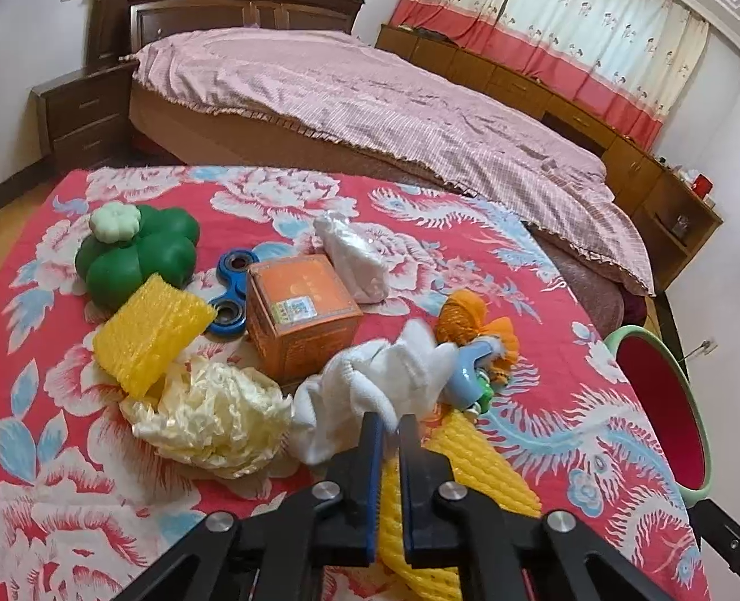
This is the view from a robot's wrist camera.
farther of the bed seen at column 376, row 102 and the cream crumpled bag seen at column 212, row 418 ... bed
viewer distance to the white wrapper seen at column 354, row 257 (cm) ... 22.7
sensor-to-surface at column 543, row 102 distance (cm) ... 225.4
